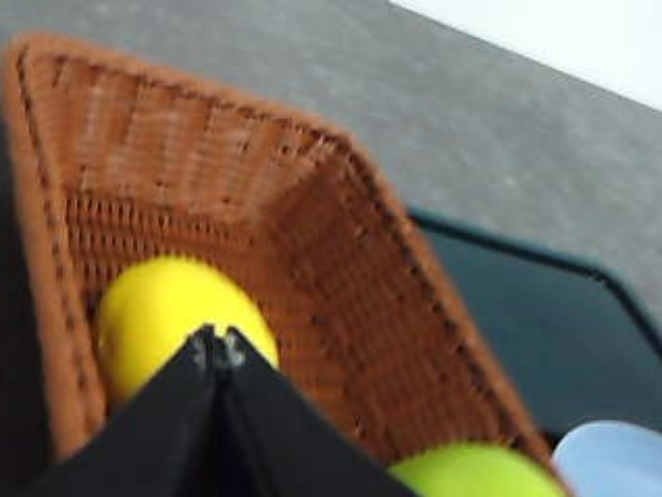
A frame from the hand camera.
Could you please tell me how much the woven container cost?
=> I'm sorry, but I can't tell its price from a photo.
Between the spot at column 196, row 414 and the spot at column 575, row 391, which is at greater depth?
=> The spot at column 575, row 391
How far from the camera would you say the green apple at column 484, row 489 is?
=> 30.4 cm
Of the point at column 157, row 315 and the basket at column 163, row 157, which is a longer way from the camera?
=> The basket
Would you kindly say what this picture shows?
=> It shows a black gripper over a brown woven basket that has a yellow, rounded object and a green one in it.
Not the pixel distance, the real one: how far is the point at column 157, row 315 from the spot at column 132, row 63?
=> 14.6 cm
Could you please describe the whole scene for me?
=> A brown woven basket sits on a dark surface, with a yellow, rounded object inside it and a bright green one at the bottom edge of the view. The black tips of a gripper reach in from below, near the yellow object. To the right are a dark teal tray-like item and part of a pale blue object, with a grey surface and a white area behind.
